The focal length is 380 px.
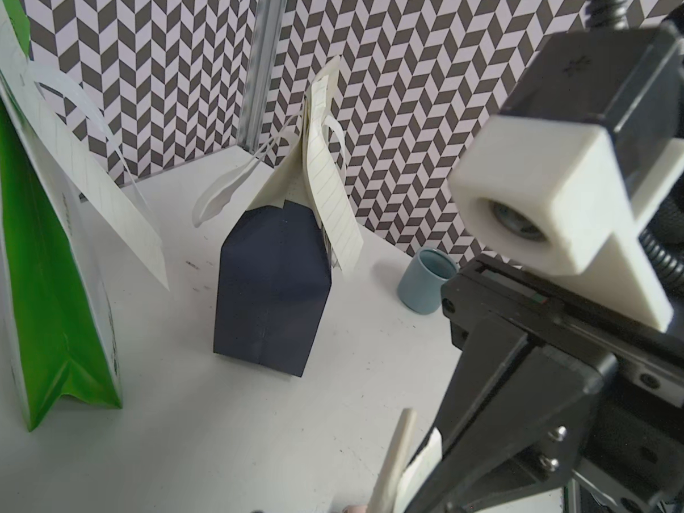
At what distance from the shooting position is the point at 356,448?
1.248ft

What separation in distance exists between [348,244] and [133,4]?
38.1 centimetres

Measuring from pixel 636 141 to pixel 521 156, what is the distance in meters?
0.025

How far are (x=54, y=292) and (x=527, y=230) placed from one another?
291 mm

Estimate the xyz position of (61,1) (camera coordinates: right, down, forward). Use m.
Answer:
(-0.274, -0.230, 0.401)

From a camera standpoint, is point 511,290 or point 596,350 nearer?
point 596,350

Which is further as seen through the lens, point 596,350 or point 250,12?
point 250,12

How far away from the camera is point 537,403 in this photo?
11.9 centimetres

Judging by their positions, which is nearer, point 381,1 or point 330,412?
point 330,412

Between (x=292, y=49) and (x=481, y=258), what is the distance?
642mm

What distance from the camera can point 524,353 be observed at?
0.439ft

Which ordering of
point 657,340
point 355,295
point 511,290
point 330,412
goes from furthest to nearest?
point 355,295
point 330,412
point 511,290
point 657,340

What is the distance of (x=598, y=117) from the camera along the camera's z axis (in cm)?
8.4

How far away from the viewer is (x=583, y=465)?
14.3 centimetres

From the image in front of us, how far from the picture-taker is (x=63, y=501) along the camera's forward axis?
265 millimetres

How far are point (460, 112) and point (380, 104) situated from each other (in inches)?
5.18

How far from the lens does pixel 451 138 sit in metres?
0.650

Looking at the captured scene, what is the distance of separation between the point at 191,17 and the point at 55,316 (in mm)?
438

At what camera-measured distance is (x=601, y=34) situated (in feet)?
0.312

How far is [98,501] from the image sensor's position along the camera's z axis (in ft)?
0.894

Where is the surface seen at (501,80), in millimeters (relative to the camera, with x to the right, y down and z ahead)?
(234, -237, 590)

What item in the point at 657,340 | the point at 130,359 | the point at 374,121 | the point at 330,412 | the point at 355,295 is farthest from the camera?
the point at 374,121

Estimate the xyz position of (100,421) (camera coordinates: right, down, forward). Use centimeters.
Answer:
(-21.0, 13.6, 31.5)
